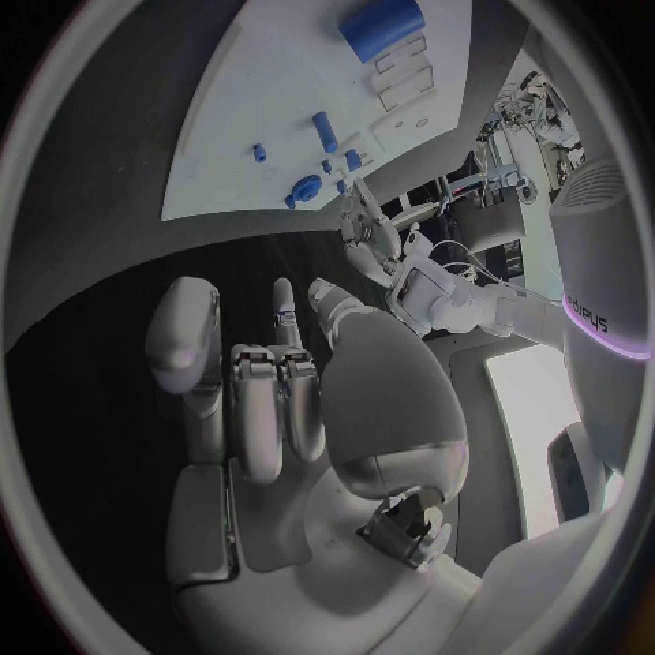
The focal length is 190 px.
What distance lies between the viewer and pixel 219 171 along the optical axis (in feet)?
0.514

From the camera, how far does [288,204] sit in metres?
0.318

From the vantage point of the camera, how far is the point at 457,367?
2093mm

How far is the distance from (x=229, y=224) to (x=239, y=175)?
0.146 metres

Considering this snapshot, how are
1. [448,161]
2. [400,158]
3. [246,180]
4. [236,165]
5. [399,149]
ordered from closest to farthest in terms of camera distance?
1. [236,165]
2. [246,180]
3. [399,149]
4. [400,158]
5. [448,161]

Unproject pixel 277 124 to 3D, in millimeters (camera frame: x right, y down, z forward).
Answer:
(-44, -158, 135)

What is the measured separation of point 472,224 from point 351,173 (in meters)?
1.485

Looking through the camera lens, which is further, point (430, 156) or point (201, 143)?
point (430, 156)

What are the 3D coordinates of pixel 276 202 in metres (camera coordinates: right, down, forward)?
(-0.088, -0.188, 0.312)

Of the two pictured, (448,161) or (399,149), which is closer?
(399,149)

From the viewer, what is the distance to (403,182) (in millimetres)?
502

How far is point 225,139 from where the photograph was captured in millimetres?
121

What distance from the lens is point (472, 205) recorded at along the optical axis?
3.603ft

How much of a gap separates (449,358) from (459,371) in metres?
0.298

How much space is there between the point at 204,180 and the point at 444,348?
3171 mm

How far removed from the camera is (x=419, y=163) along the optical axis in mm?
387

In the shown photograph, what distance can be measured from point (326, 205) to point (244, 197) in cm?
28.7

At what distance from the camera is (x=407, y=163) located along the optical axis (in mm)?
374

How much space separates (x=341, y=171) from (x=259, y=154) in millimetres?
207

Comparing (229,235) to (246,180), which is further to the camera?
(229,235)

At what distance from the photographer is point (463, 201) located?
1.179 meters

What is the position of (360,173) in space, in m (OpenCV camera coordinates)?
(0.082, -0.262, 0.338)

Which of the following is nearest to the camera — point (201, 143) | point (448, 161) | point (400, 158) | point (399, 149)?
point (201, 143)
